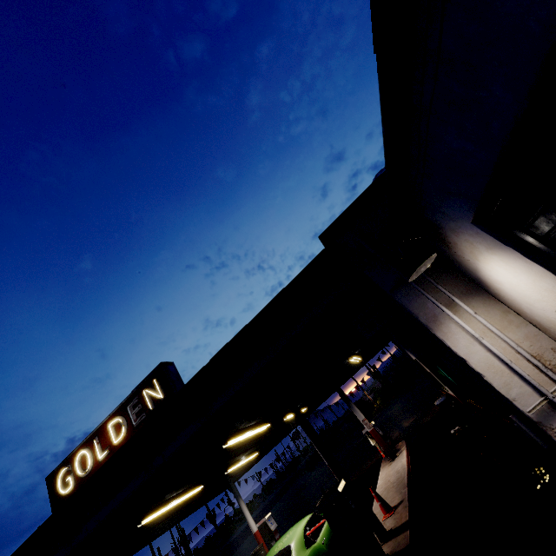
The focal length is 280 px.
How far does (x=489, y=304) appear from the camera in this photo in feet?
12.4

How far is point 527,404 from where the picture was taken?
3338 millimetres

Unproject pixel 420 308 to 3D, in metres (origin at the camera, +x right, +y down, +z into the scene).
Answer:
(2.10, 0.45, 4.08)

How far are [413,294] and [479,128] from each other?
2650mm

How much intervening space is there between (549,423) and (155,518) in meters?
12.6

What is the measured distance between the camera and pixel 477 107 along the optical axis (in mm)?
1836

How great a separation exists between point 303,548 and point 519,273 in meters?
7.81

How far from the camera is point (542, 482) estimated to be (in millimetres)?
4328

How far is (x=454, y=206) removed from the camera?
2875 millimetres

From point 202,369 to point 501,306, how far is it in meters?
4.78

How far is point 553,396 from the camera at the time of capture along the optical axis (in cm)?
317

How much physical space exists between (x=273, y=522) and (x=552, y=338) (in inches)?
635

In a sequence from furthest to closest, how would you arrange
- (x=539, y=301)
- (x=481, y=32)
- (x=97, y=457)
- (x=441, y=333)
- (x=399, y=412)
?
(x=399, y=412), (x=97, y=457), (x=441, y=333), (x=539, y=301), (x=481, y=32)

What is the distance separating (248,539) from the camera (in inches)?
969

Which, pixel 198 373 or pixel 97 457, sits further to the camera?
pixel 97 457

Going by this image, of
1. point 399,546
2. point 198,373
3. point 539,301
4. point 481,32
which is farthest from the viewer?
point 399,546

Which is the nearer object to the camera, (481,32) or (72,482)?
(481,32)

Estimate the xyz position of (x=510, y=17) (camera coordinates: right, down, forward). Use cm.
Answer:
(112, -126, 134)

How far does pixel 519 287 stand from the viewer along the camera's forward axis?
310cm

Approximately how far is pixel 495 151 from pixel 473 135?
19 centimetres

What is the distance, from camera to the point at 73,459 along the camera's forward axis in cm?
846

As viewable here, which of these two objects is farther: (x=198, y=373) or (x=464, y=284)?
(x=198, y=373)

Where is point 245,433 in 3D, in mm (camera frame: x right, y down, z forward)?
(-1051, 5031, 8969)
